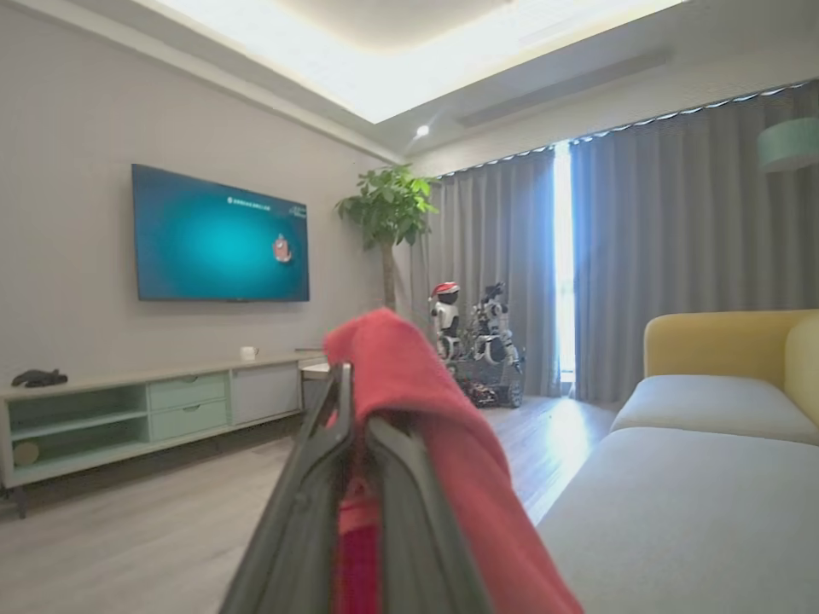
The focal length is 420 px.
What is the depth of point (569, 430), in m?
2.529
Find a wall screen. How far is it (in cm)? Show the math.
Location: (219, 235)
Edges: (220, 300), (221, 184)
Size in pixels = sqrt((221 - 220)^2 + (300 - 184)^2) = 116 px
Actual size: about 70.5 cm
Distance = focal length * actual size / size in pixels = 420 * 70.5 / 116 = 255.3 cm
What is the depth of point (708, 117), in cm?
278.8
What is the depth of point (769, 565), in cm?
54.1
